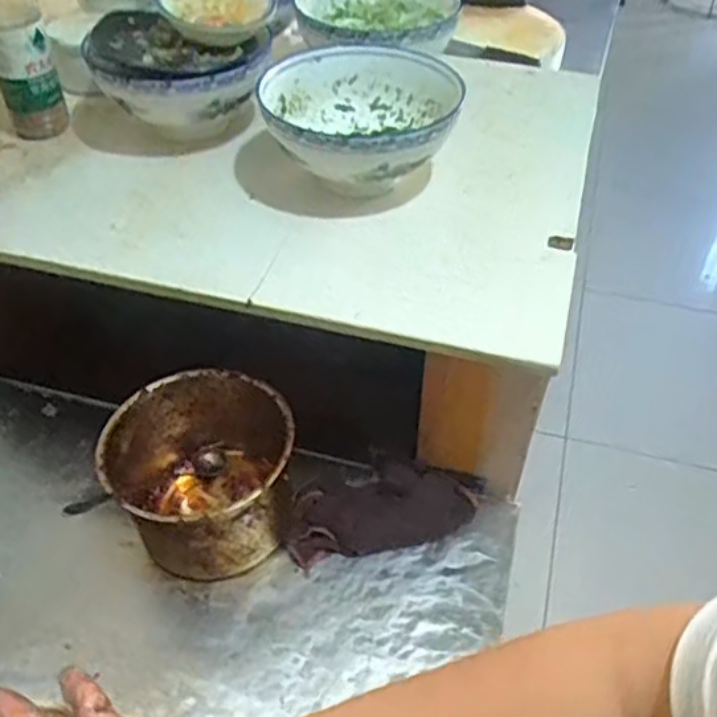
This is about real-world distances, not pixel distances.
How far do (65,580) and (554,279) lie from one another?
533 millimetres

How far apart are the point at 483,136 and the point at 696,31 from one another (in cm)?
207.3

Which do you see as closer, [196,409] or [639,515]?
[196,409]

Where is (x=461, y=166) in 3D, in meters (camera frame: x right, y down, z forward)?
(0.108, -0.203, 0.795)

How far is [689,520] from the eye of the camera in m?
1.826

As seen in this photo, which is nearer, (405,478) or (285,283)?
(285,283)

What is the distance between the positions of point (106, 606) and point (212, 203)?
0.393 meters

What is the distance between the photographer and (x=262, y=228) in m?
0.717

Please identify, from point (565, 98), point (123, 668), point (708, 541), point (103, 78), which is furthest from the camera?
point (708, 541)

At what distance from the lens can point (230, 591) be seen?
70.2 cm

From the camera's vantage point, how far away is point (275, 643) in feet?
2.194

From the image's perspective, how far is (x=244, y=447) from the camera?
791 mm

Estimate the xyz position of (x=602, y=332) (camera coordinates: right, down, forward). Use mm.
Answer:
(641, -68, 1979)

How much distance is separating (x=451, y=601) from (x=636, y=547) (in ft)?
4.547

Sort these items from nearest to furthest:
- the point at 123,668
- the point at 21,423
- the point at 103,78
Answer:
the point at 123,668, the point at 103,78, the point at 21,423

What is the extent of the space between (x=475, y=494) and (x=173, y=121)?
1.594ft

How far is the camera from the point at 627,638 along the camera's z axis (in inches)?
12.88

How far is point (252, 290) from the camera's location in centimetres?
66.7

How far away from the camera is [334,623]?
678 mm

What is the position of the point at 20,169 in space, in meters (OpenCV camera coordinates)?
(-0.353, -0.197, 0.787)

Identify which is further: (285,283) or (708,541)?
(708,541)

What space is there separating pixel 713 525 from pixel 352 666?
1465 mm

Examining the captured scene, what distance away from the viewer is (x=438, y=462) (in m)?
0.763
